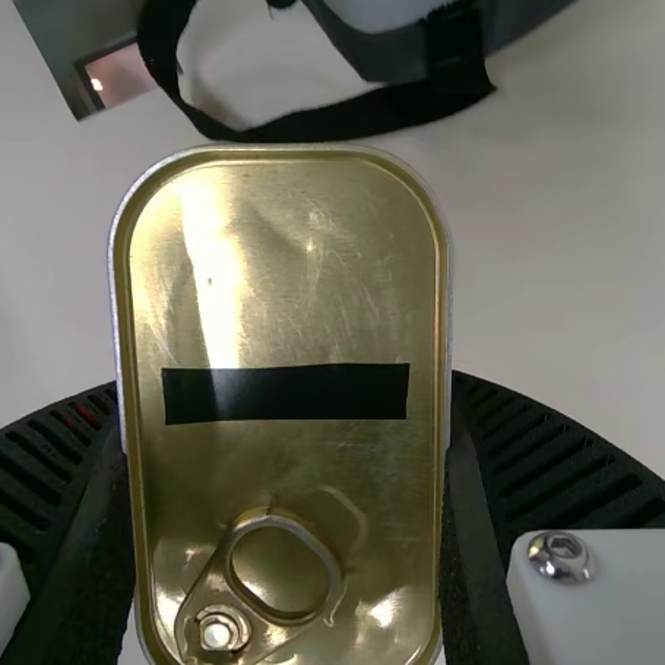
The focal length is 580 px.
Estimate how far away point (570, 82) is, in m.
0.31
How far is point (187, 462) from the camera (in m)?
0.09
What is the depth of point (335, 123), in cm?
29.7
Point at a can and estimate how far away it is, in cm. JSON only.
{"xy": [279, 275], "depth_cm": 9.0}
